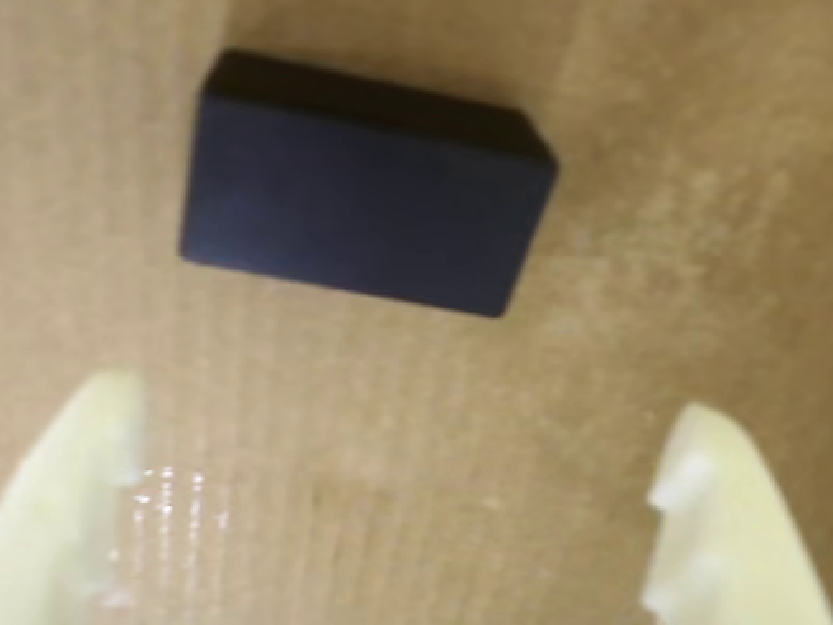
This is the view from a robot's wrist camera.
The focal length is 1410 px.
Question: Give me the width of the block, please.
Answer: 21 millimetres.

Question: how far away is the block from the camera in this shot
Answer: 133 millimetres.

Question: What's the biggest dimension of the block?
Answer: 34 millimetres.

